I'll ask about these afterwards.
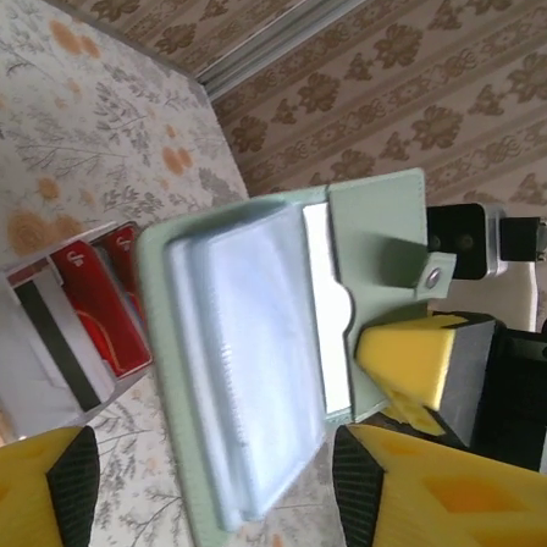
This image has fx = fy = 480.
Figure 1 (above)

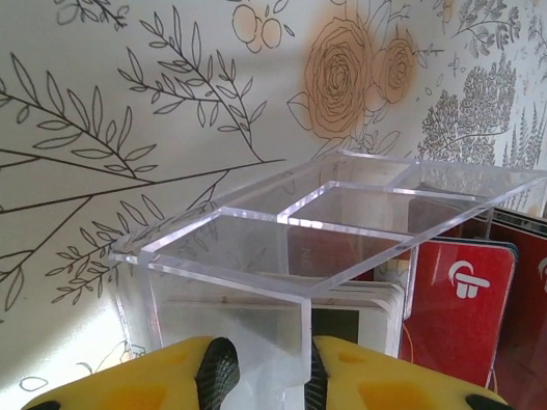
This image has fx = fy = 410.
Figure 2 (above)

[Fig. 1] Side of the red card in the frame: left.
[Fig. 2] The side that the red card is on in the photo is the right.
